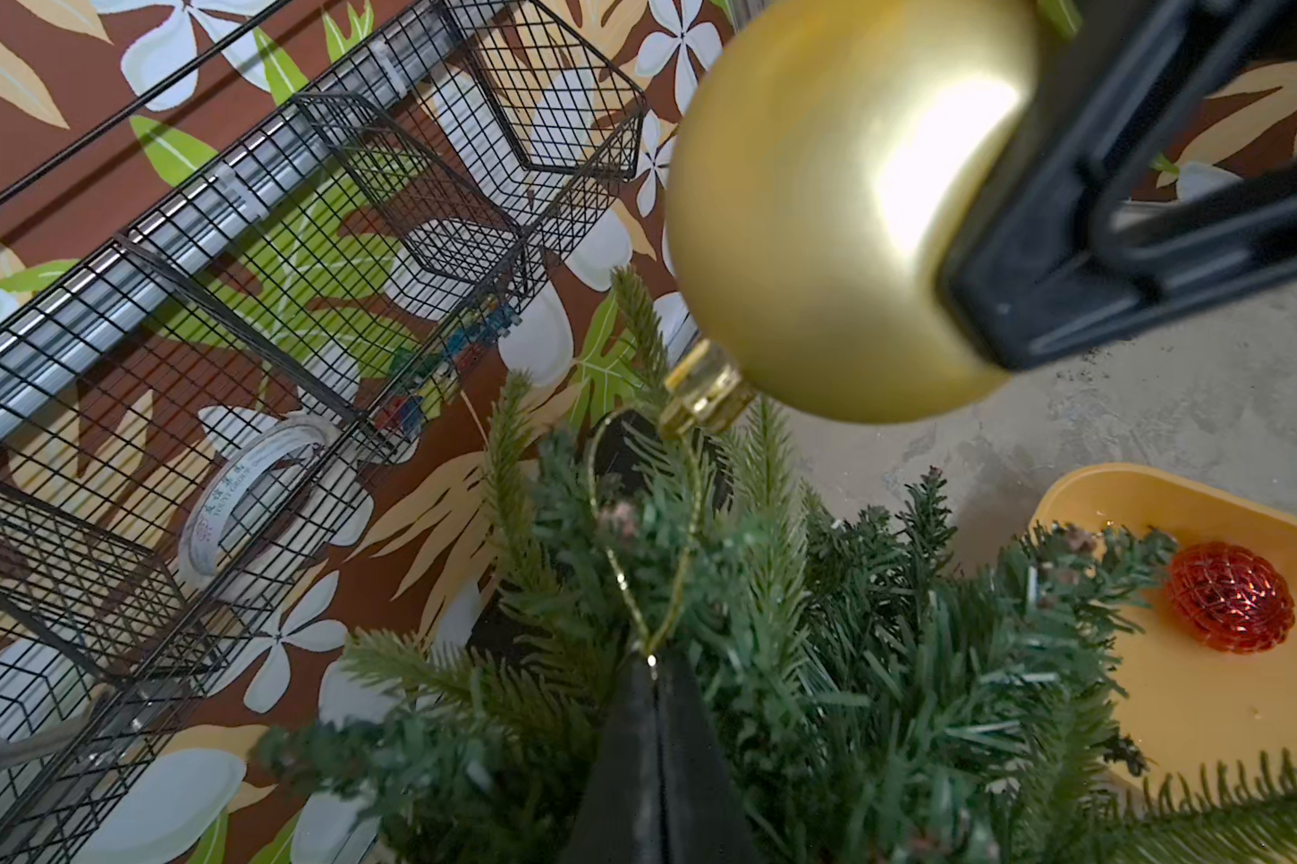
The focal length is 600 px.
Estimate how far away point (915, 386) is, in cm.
7.2
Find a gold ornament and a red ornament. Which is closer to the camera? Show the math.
Gold ornament: at (859, 105), depth ~ 6.1 cm
Red ornament: at (1228, 594), depth ~ 32.8 cm
Depths: 6.1 < 32.8
Closer to the camera: gold ornament
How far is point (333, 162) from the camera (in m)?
0.378
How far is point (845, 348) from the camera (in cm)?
7.1
